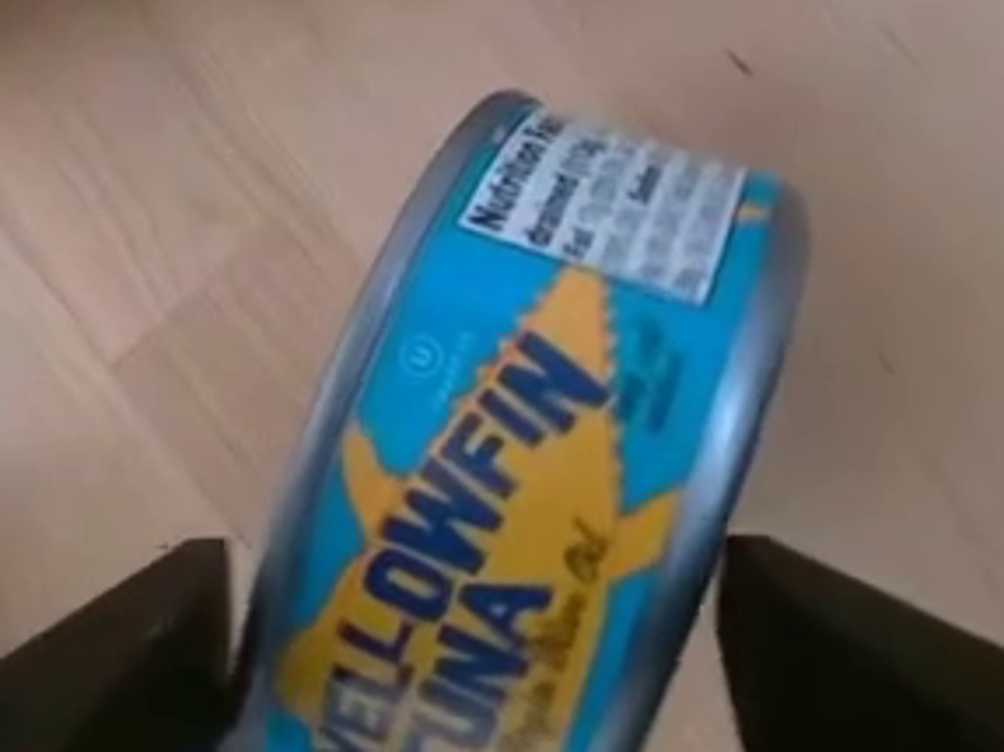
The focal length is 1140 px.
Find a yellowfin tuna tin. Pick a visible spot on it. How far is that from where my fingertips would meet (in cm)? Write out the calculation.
Where the fingertips would meet: pixel (496, 587), depth ≈ 10.9 cm
Yellowfin tuna tin: pixel (519, 498), depth ≈ 8.9 cm
Forward = object depth − fingertip depth = 8.9 − 10.9 = -2.0 cm
Right of the fingertips ≈ 0.0 cm
Down from the fingertips ≈ -1.0 cm
Total distance = √(forward² + right² + down²) = √((-2.0)² + 0.0² + (-1.0)²) = 2.2 cm
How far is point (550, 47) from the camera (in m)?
0.160
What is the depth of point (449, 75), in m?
0.165
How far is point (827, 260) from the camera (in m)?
0.154
